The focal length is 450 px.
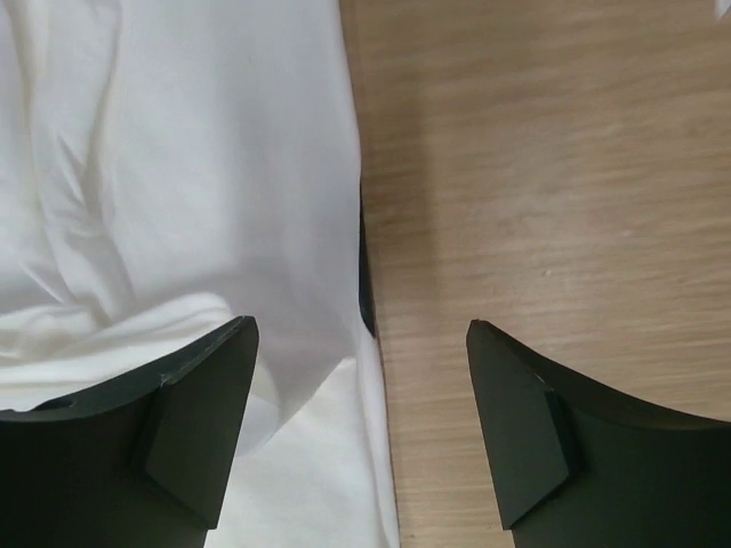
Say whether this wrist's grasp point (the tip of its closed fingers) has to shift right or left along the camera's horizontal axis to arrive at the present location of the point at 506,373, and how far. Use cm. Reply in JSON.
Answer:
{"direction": "right", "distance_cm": 3.7}

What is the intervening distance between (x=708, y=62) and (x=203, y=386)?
7.92 inches

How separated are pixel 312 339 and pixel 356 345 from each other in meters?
0.021

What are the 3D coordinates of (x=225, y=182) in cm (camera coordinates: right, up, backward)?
(-6.0, 3.9, -18.8)

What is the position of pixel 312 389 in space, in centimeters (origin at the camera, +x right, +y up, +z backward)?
(-2.6, -5.5, -21.2)

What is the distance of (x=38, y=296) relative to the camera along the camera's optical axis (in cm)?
21.3

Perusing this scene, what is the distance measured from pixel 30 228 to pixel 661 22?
0.893 ft

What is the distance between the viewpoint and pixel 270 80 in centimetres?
17.5

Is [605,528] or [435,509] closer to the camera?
[605,528]

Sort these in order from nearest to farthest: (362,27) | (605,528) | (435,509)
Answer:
(605,528) < (362,27) < (435,509)

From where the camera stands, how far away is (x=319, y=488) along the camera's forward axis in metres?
0.234

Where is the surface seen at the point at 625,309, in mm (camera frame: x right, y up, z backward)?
(112, -16, -192)

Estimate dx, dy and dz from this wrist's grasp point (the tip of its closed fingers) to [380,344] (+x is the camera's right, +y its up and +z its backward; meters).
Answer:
(0.009, -0.015, -0.057)

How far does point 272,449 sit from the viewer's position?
9.00 inches

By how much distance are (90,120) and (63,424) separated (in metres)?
0.172

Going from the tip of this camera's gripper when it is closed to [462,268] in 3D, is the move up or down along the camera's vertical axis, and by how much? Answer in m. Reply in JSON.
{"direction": "up", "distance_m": 0.020}

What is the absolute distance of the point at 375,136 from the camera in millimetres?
179

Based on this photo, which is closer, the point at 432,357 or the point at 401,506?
the point at 432,357

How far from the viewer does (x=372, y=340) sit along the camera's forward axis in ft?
0.665

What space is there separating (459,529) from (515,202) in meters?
0.173

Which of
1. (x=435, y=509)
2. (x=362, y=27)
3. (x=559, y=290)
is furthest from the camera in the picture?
(x=435, y=509)

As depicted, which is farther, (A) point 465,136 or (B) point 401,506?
(B) point 401,506

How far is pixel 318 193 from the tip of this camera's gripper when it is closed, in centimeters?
6.6

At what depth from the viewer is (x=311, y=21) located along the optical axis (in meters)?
0.167

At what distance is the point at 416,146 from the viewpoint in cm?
17.9

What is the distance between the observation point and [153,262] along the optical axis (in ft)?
0.662

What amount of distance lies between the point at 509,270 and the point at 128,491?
0.160 m
